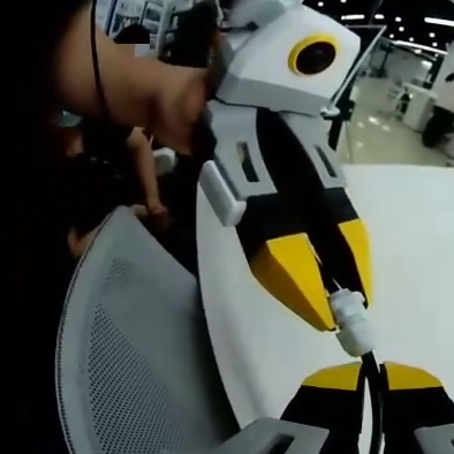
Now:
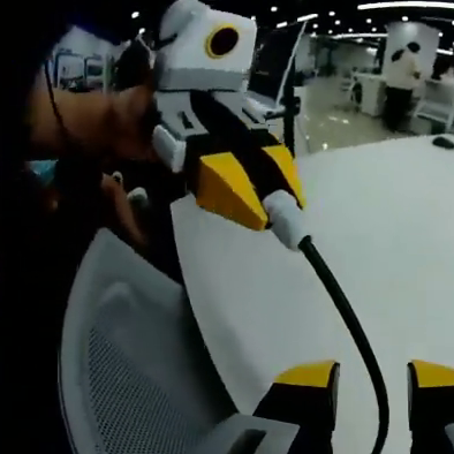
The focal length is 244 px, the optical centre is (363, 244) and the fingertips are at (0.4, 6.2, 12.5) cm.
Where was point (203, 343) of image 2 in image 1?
[209, 342]
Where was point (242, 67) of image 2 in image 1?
[328, 91]
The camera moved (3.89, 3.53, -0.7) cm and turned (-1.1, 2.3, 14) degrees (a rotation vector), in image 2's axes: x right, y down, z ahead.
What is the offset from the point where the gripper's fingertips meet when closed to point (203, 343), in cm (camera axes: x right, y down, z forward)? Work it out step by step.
Same point in image 1: (209, 342)
Lens distortion: too large to triangulate
Depth by eye ≈ 25.1 cm
Right of the camera ≈ -21.0 cm
Down from the camera ≈ 13.0 cm
From the fingertips = (right, down, depth) − fingertips = (-21.0, 13.0, 25.1) − (0.4, 6.2, 12.5) = (-21.4, 6.8, 12.6) cm
Would closing now pinch that exact spot? no
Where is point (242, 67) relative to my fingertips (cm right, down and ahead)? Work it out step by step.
Same point in image 1: (328, 91)
Lens distortion: too large to triangulate
Depth by eye ≈ 13.4 cm
Right of the camera ≈ -9.3 cm
Down from the camera ≈ -13.7 cm
From the fingertips = (right, down, depth) − fingertips = (-9.3, -13.7, 13.4) − (0.4, 6.2, 12.5) = (-9.7, -19.9, 0.9) cm
Would closing now pinch that exact spot? no
